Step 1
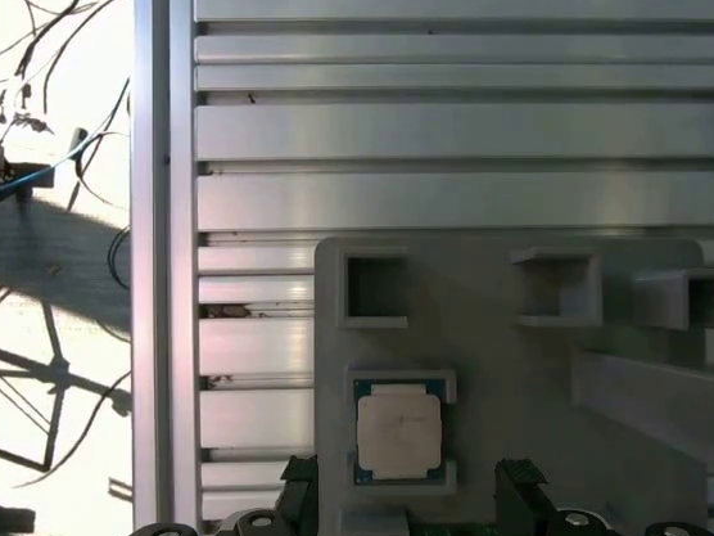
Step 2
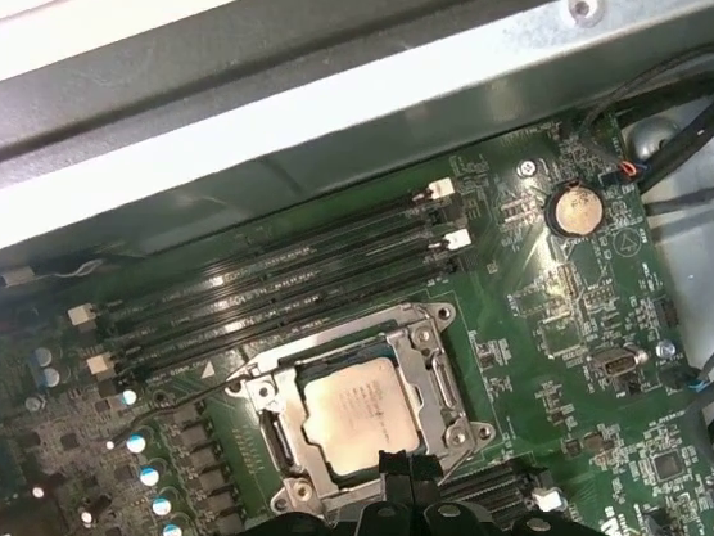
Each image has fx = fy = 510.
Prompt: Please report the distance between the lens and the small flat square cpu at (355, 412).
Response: around 21.4 centimeters

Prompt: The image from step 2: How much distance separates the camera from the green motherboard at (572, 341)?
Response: around 22.0 centimeters

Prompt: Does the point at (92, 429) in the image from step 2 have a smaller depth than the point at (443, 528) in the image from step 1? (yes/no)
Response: yes

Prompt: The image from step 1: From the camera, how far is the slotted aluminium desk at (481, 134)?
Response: around 28.5 centimeters

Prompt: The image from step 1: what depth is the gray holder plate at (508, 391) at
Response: around 27.1 centimeters

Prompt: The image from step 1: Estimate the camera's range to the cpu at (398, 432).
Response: around 25.7 centimeters

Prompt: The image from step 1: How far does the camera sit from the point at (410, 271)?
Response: around 27.5 centimeters

